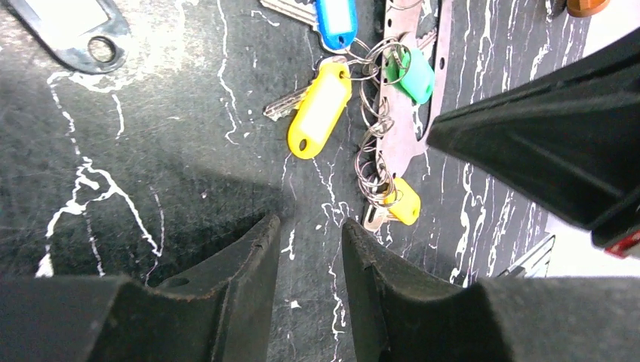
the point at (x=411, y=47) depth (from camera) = 191 millimetres
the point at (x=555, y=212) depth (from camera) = 144 millimetres
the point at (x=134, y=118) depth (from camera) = 104 millimetres
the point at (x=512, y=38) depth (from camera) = 307 millimetres
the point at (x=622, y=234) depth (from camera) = 126 millimetres
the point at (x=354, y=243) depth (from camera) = 108 millimetres
